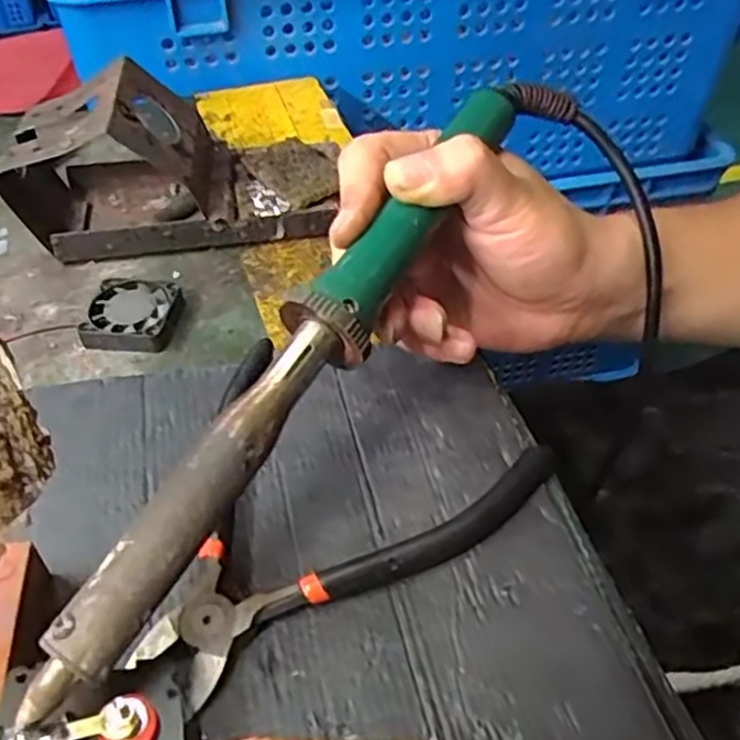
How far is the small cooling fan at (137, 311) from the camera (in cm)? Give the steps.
Edge pixels: (79, 324), (177, 323)
Real size ≈ 4.7 cm
Apparent size = √((177 − 79)² + (324 − 323)²) = 98 px
Focal length ≈ 750 px
Distance = focal length × real size / apparent size = 750 × 4.7 / 98 = 36.0 cm
